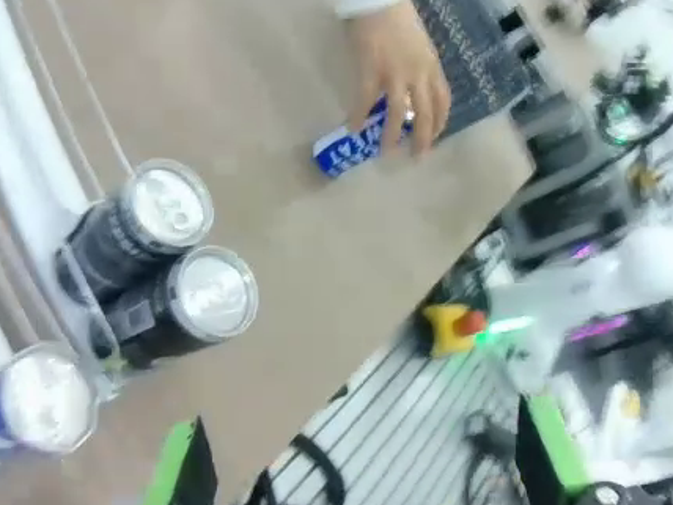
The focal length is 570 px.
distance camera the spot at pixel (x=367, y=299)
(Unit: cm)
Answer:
64.2
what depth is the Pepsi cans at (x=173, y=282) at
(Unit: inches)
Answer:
12.1
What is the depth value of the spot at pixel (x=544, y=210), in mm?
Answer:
3002
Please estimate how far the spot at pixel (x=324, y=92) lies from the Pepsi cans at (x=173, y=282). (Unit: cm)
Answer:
47.2
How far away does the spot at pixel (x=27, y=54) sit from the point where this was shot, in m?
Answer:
0.428
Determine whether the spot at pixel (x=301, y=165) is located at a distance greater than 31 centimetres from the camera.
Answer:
Yes
